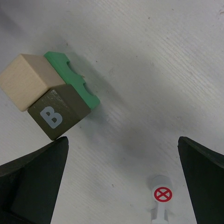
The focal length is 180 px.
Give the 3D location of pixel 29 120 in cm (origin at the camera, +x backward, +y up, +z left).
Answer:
(-20.5, -0.9, 8.9)

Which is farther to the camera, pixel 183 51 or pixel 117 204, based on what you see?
pixel 117 204

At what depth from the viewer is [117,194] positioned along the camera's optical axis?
0.205 metres

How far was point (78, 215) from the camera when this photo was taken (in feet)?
0.727

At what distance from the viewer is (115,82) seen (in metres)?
0.177

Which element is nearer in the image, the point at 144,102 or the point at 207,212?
the point at 207,212

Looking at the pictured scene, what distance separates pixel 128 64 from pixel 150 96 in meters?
0.037

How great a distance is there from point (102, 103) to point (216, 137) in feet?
0.379

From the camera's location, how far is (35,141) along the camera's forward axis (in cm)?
21.0

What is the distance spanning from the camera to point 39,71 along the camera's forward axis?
5.16 inches

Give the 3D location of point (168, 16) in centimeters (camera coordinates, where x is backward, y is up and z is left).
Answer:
(-15.5, 8.3, -4.9)

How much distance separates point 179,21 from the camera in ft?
0.507

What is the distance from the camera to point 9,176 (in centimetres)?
7.6

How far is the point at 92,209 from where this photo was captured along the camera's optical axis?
21.6cm

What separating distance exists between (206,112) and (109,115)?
94 mm

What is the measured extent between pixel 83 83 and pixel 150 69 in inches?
2.52

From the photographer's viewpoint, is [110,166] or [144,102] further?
[110,166]
